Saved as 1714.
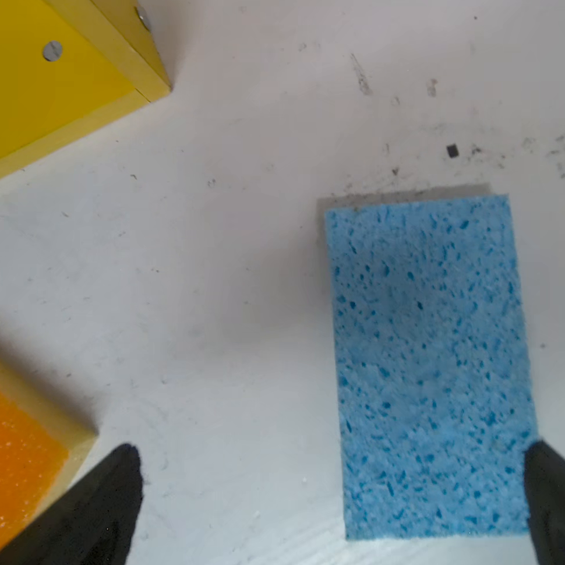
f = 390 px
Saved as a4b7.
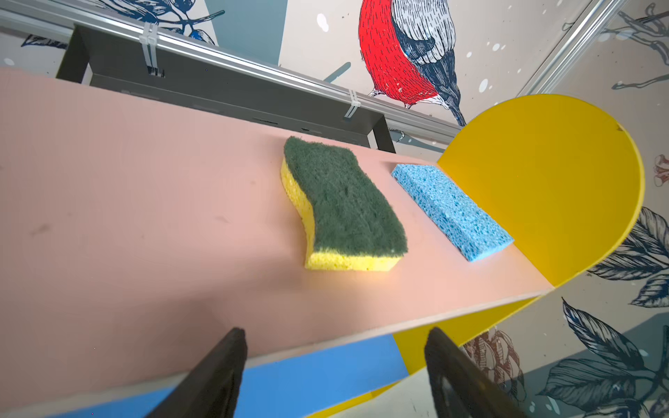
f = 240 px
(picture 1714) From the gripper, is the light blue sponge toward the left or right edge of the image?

Right

